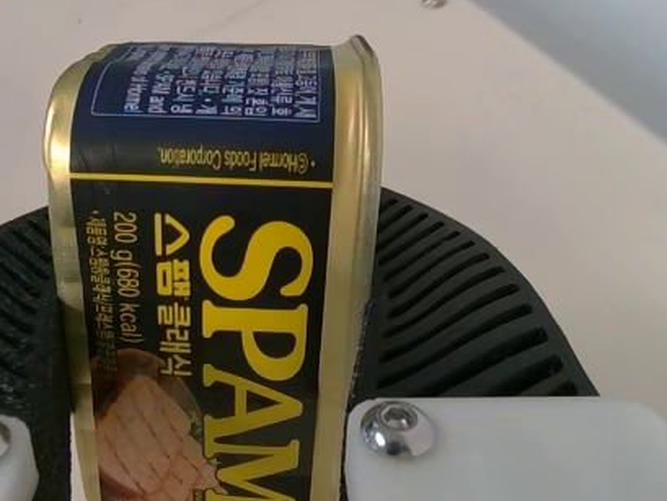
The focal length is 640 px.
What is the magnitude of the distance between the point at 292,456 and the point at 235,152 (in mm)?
49

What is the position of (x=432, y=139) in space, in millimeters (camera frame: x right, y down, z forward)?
(49, -55, 321)

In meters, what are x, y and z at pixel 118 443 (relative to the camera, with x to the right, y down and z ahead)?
(-0.034, 0.030, 0.101)

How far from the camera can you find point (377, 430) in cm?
6.4

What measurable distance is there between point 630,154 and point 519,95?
6.2cm

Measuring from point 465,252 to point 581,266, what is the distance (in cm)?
19.4

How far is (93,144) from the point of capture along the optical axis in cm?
8.1

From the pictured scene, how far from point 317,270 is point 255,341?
0.014 m

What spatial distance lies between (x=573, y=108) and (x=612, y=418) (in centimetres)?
29.5

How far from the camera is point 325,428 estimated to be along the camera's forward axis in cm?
10.0

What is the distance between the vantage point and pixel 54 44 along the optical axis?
370mm

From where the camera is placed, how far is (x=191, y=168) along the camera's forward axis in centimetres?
8.3

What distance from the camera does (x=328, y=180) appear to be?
0.084 metres

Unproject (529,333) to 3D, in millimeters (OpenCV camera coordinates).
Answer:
(25, 11, 87)

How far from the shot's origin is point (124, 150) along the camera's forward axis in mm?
82

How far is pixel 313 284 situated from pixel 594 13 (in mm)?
353

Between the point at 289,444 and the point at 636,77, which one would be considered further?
the point at 636,77

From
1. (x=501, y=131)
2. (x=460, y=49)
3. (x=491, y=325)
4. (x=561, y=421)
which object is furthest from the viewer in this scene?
(x=460, y=49)

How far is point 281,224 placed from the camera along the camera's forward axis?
0.086 meters

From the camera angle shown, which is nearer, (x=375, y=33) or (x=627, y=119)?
(x=627, y=119)

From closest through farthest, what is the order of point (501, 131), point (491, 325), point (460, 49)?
point (491, 325)
point (501, 131)
point (460, 49)

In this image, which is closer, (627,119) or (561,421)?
(561,421)

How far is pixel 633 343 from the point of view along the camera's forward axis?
0.254 metres
